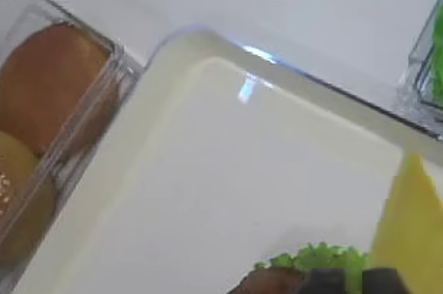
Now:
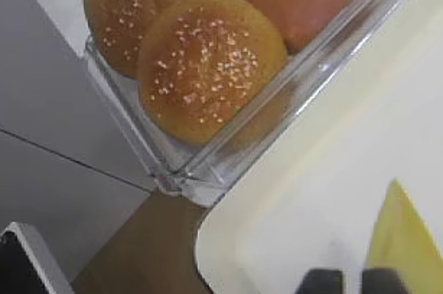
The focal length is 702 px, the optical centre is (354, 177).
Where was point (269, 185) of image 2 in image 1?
[44, 291]
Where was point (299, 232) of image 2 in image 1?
out of view
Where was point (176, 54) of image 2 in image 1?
out of view
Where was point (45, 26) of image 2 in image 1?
out of view
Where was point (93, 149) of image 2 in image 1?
out of view
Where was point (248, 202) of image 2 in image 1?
out of view
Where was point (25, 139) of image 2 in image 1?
out of view
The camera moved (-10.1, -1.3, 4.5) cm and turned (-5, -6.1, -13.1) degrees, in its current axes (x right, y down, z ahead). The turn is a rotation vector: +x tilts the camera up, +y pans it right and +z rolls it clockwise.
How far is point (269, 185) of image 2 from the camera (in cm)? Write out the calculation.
Same point in image 1: (44, 291)
Lens distortion: small
With the camera's turn undone = (44, 291) rotated by (5, 6.1, 13.1) degrees = (121, 165)
Shift in x = 121 - 269 = -148 px
Pixels from centre = 121 - 354 = -233 px
Depth = (focal length * move right - pixels from centre * move ahead) / shift = (702 * (-10.1) - (-233) * 4.5) / (-148) = (-7090.2 - (-1048.5)) / (-148) = -6041.7 / (-148) = 40.8 cm
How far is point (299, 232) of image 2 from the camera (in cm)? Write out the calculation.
Same point in image 1: out of view, so can't triangulate
Estimated depth ~ 40.8 cm
